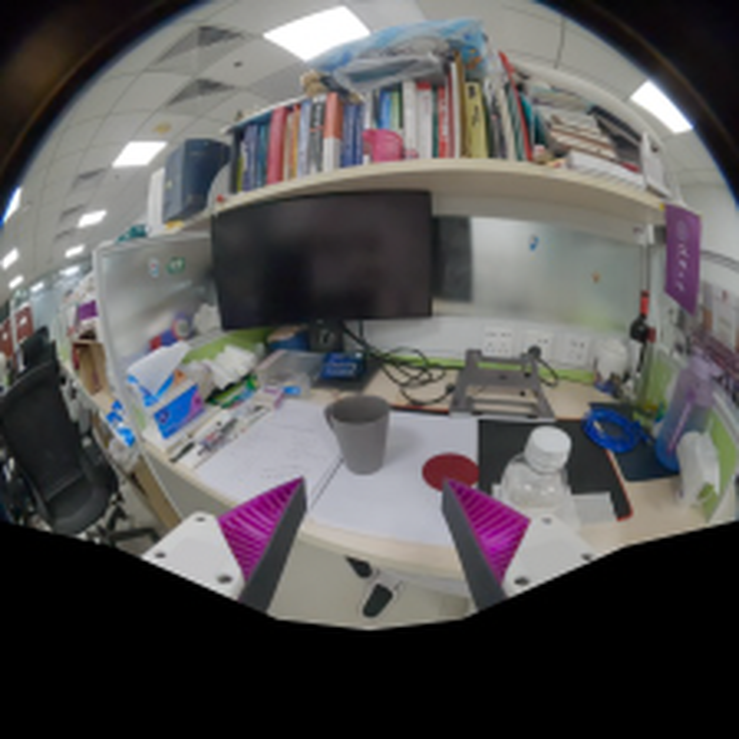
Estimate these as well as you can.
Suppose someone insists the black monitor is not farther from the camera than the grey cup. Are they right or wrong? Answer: wrong
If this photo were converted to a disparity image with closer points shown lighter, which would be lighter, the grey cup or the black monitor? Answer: the grey cup
